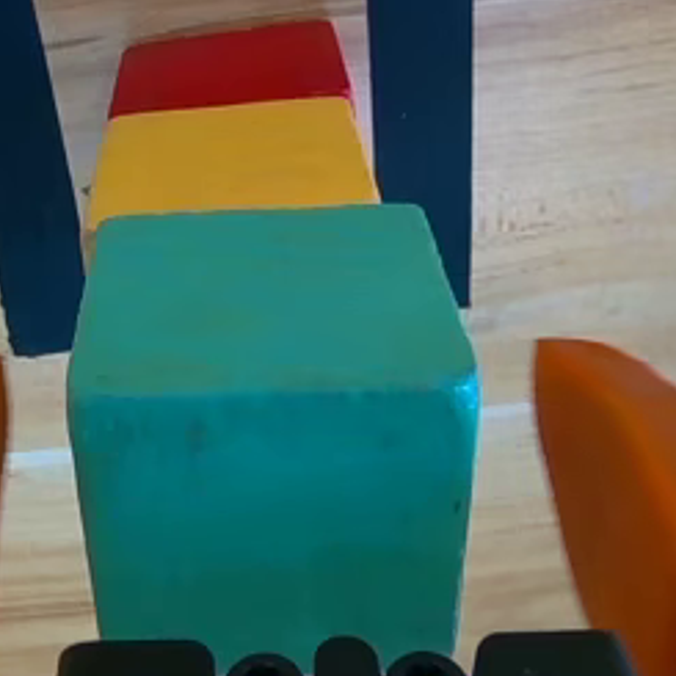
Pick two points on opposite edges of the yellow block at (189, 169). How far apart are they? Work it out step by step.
Physical size ~ 3.9 cm
Endpoints: (92, 189), (357, 136)
Size in the image = sqrt((357 - 92)**2 + (189 - 136)**2) = 270 px
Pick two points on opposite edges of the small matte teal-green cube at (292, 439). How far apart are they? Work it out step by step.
Physical size ~ 3.9 cm
Endpoints: (74, 451), (476, 429)
Size in the image = sqrt((476 - 74)**2 + (451 - 429)**2) = 403 px
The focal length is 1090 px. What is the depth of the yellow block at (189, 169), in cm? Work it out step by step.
Depth = focal length * physical size / size in the image = 1090 * 3.9 / 270 = 15.7 cm
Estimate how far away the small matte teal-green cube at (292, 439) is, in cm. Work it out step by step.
Depth = focal length * physical size / size in the image = 1090 * 3.9 / 403 = 10.5 cm
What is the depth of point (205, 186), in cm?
14.8
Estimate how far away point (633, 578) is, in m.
0.11
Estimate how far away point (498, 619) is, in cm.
28.9
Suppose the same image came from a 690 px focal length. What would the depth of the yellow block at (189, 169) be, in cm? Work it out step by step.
Depth = focal length * physical size / size in the image = 690 * 3.9 / 270 = 10.0 cm
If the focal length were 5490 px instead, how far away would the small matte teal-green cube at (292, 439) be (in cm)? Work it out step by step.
Depth = focal length * physical size / size in the image = 5490 * 3.9 / 403 = 53.1 cm
